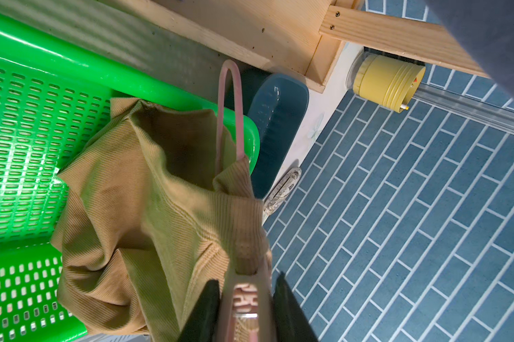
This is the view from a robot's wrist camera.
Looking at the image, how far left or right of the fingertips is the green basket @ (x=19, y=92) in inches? left by 7 in
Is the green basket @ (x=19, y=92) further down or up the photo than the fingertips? up
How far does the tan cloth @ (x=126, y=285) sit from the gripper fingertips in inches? approximately 8 in
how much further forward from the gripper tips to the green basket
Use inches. approximately 5 in
